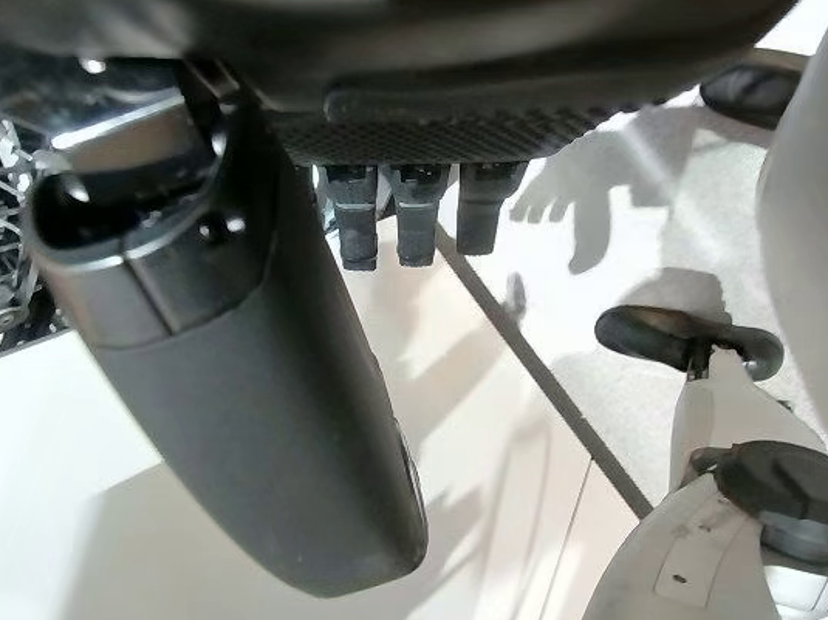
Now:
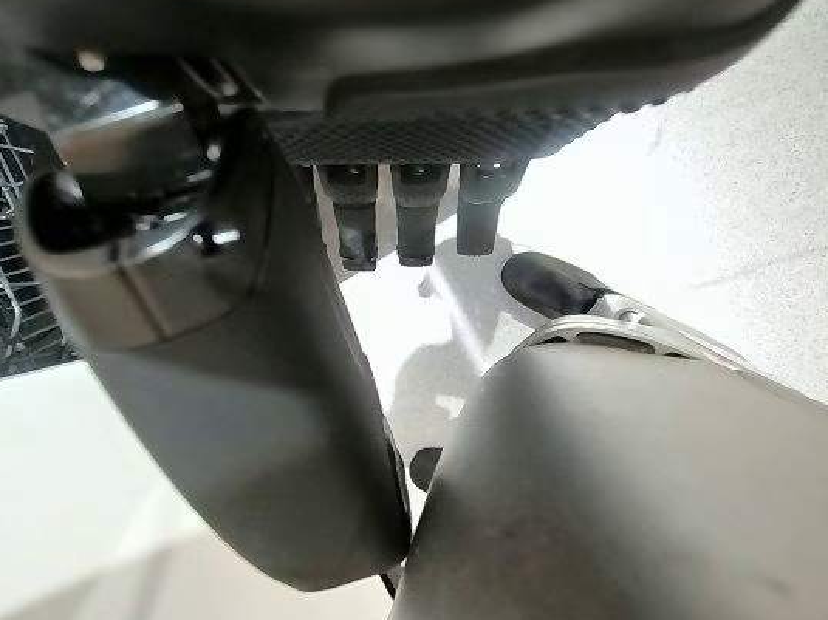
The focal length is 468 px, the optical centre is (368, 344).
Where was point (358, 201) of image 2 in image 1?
on the gripper
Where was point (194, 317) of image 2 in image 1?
on the gripper
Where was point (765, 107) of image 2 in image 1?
out of view
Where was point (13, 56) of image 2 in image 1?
on the gripper
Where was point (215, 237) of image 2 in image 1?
moved
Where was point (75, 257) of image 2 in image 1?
on the gripper
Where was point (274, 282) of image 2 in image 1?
on the gripper
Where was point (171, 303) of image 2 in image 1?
on the gripper
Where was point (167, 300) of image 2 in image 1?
on the gripper
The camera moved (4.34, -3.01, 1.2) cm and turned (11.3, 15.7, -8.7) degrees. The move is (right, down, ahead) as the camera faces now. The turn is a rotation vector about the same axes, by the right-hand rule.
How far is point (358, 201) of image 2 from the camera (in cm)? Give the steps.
Match in image 1: it moves with the camera, so can't triangulate
Estimated depth ~ 14.2 cm
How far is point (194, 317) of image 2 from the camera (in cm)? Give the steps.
Match in image 1: it moves with the camera, so can't triangulate
Estimated depth ~ 5.1 cm
